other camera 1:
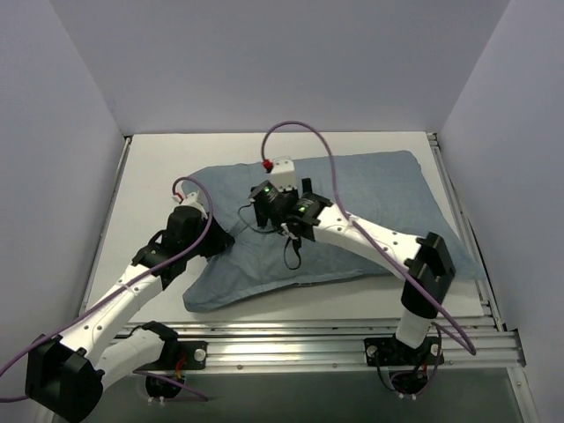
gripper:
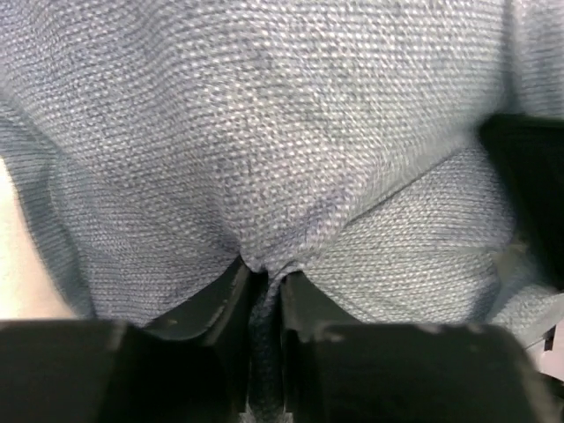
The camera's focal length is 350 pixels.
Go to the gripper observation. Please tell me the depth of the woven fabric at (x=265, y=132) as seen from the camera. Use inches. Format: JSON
{"result_in": 4.4}

